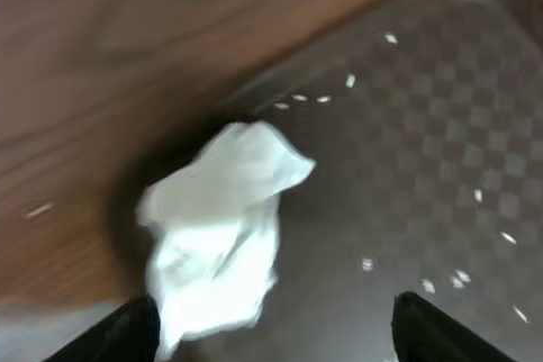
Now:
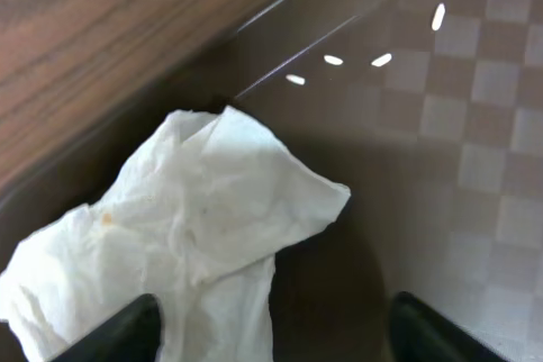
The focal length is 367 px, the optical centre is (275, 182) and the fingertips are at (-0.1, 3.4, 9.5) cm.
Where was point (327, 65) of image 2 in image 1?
[297, 100]
